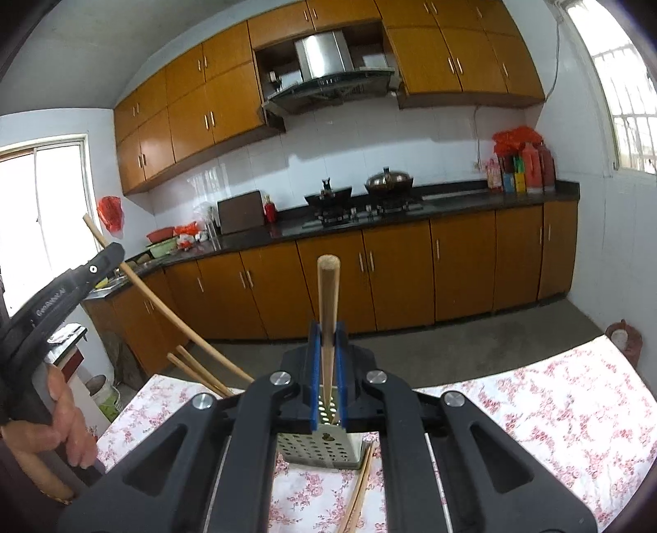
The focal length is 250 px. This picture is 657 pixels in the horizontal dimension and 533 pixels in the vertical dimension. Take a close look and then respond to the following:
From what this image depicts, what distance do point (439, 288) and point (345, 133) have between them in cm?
128.6

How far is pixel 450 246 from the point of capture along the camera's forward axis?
1.308 meters

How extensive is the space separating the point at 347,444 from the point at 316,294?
4.233 ft

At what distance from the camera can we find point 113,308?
118.8 centimetres

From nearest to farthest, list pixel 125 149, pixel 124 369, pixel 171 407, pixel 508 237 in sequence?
1. pixel 171 407
2. pixel 508 237
3. pixel 124 369
4. pixel 125 149

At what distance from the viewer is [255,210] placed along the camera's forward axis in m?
1.955

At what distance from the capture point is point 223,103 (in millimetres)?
1376

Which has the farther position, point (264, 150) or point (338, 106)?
point (264, 150)

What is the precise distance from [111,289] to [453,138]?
270.5 centimetres

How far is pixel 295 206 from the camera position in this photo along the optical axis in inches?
76.72

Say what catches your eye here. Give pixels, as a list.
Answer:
- standing chopsticks (197,373)
- dark counter (451,201)
- pink floral cloth (534,410)

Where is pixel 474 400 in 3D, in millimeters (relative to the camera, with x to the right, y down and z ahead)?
(265, 240, 352)

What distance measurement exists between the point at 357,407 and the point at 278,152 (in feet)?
6.689

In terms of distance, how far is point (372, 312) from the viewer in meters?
1.536

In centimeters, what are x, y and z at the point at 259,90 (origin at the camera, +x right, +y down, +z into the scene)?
(-44.9, -117.3, 132.7)

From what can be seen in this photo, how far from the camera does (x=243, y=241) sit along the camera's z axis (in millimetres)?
1614

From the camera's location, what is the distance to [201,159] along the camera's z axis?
1.780m

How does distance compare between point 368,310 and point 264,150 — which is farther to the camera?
point 264,150
